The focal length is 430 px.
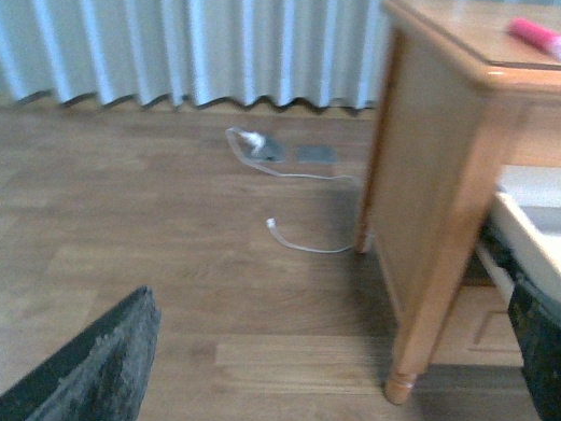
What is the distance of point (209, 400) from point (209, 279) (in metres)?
0.27

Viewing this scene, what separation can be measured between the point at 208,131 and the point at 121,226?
575 millimetres

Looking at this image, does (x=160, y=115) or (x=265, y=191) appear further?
(x=160, y=115)

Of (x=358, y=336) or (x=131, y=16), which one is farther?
(x=131, y=16)

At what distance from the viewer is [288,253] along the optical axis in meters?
0.96

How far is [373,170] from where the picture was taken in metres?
0.85

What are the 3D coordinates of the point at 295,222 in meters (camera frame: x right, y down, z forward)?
(0.037, 0.029, 1.057)

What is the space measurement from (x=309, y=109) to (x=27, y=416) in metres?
1.71

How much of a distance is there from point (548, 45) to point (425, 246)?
236mm

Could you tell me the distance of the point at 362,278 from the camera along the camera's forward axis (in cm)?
89.7

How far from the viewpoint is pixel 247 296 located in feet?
2.77

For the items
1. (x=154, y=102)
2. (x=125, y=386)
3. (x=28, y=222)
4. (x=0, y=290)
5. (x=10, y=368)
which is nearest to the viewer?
(x=125, y=386)

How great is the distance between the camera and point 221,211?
42.71 inches

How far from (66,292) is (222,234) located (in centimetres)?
34.7

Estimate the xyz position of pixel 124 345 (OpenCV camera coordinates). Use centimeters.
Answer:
(-3.0, 2.6, 8.3)

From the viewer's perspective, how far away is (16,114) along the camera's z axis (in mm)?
1537

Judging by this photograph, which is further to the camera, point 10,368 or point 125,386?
point 10,368

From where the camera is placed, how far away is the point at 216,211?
42.68 inches

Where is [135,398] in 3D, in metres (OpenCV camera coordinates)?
(-0.031, 0.040, 0.091)

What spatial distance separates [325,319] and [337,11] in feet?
3.52

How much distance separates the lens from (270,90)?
1.59m

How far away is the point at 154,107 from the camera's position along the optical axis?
1647 millimetres

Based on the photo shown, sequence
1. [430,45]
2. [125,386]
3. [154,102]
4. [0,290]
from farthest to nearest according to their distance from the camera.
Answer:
[154,102], [0,290], [430,45], [125,386]
